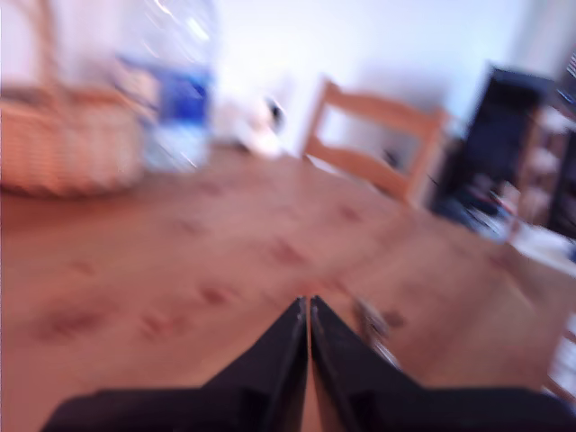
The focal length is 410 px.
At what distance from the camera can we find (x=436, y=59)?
4.755 ft

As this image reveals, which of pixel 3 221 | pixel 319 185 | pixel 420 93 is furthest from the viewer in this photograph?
pixel 420 93

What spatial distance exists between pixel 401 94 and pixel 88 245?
3.927 ft

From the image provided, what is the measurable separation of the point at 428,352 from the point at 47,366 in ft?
1.09

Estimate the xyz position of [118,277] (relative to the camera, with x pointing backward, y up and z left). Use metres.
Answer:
(-0.421, -0.058, 0.181)

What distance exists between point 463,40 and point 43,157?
1.49 m

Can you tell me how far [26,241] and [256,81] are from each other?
62.6cm

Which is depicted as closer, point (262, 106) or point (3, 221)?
point (3, 221)

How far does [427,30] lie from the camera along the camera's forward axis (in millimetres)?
1339

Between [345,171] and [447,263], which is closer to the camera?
[447,263]

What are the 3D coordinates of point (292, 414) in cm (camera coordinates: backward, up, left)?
(-9.9, -4.7, 0.1)

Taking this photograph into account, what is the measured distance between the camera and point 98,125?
0.52 meters

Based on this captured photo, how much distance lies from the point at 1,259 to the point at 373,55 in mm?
1095

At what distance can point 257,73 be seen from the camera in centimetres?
92.2

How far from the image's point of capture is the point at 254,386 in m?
0.08

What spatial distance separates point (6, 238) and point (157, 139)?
0.921ft

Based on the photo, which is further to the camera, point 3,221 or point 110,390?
point 3,221

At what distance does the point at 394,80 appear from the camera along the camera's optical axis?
134.1cm

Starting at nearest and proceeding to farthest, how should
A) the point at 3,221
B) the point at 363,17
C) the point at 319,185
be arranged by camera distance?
the point at 3,221
the point at 319,185
the point at 363,17

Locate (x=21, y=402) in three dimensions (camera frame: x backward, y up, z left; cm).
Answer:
(-27.7, -12.4, 18.6)

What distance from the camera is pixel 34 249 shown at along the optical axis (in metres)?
0.44

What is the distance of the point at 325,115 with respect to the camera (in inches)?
39.67

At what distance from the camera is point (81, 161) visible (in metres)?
0.53
